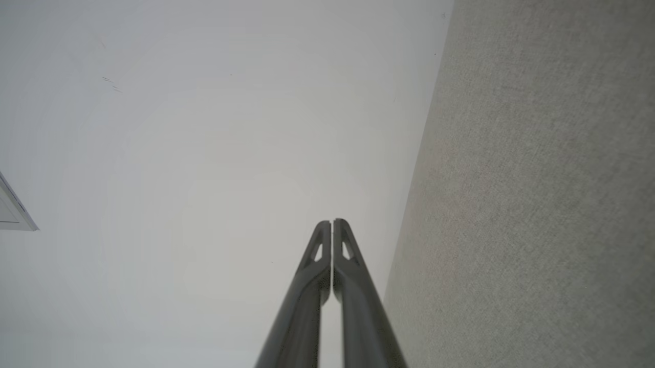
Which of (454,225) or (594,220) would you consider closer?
(594,220)

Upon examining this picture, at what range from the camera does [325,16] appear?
429 mm

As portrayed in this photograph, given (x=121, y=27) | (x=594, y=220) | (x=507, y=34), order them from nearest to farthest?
1. (x=594, y=220)
2. (x=507, y=34)
3. (x=121, y=27)

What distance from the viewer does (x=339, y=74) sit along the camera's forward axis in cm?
46.3

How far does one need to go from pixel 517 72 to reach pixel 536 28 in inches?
1.19

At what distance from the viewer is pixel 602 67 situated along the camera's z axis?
12.4cm

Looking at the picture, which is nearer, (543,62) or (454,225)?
(543,62)

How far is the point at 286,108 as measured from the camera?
1.588 feet

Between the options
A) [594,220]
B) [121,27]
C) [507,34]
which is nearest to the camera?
[594,220]

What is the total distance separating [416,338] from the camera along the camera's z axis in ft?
1.214

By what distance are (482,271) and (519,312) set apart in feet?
0.146

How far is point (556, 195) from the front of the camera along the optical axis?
0.151 metres

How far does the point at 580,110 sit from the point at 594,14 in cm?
5.3

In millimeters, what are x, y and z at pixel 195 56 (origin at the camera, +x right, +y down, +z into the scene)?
(-234, -227, 440)

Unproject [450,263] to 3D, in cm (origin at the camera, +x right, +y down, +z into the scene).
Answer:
(13.3, 8.5, 27.2)

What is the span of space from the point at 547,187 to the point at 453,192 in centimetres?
11.7

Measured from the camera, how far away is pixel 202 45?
0.435 metres

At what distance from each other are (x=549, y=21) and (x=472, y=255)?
19.0 cm

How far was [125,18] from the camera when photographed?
414 mm

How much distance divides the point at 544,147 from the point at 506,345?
0.149 meters

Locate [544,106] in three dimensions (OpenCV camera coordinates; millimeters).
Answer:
(143, -52, 162)

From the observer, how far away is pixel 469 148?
0.250 meters

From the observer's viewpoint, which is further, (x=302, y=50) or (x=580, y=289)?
(x=302, y=50)
